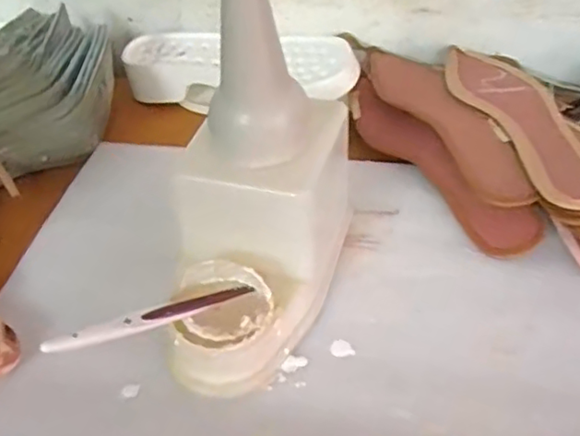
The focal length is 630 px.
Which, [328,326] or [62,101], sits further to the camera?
[62,101]

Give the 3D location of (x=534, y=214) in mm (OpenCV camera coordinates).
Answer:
(187, -3, 500)

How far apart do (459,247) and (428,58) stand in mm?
269

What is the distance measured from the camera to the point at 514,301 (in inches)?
18.18

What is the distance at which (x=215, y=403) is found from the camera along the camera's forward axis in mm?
415

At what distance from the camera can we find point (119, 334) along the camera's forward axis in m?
0.372

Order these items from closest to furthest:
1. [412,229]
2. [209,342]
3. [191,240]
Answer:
[209,342] < [191,240] < [412,229]

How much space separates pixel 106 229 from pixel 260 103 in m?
0.208

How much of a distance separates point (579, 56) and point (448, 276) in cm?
32.1

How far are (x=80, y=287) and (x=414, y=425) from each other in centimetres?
28.1

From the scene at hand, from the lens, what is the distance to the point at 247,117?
40.5 centimetres

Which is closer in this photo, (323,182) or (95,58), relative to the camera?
(323,182)

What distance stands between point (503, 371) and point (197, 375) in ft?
0.647

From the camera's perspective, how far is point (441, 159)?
563 millimetres

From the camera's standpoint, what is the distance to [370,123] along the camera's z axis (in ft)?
2.001

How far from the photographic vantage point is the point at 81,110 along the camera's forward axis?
1.839 feet

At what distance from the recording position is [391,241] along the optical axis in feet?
1.662

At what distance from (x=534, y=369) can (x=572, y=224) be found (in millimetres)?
126

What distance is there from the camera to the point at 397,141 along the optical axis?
1.943 ft

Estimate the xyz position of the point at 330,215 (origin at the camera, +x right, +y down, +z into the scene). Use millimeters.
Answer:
(30, -2, 473)

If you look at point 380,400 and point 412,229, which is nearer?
point 380,400

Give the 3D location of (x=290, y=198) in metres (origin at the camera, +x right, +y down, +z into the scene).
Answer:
(0.000, -0.012, 0.402)

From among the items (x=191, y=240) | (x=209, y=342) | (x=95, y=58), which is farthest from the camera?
(x=95, y=58)
